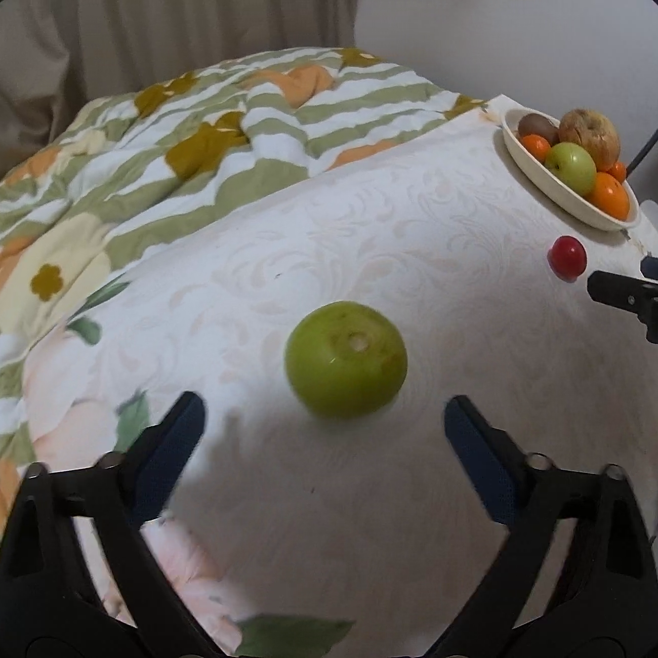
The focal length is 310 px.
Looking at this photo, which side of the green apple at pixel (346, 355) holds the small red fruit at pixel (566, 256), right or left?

right

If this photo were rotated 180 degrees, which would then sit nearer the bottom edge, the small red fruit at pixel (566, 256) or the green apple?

the small red fruit

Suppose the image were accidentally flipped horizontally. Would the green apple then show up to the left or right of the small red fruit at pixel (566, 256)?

right

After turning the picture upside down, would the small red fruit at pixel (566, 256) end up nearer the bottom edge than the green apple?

yes

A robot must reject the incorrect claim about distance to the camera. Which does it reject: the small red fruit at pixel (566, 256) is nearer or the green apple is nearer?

the small red fruit is nearer

